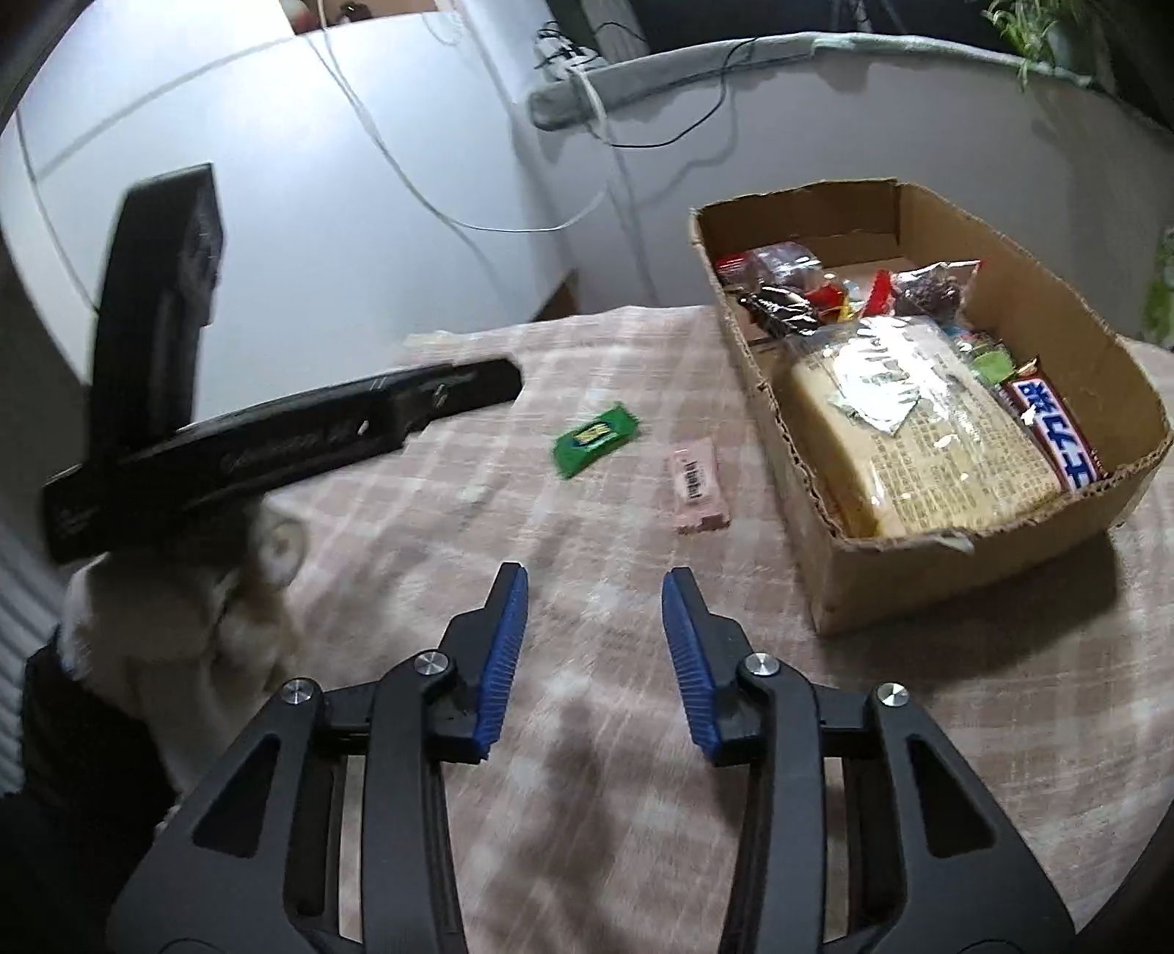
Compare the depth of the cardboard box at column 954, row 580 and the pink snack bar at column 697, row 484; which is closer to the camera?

The cardboard box.

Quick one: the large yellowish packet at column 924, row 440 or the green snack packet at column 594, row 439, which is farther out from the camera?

The green snack packet.

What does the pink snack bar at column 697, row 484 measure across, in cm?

Around 2.0 cm.

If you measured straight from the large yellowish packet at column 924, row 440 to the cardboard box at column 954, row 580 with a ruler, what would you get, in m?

Around 0.048 m.

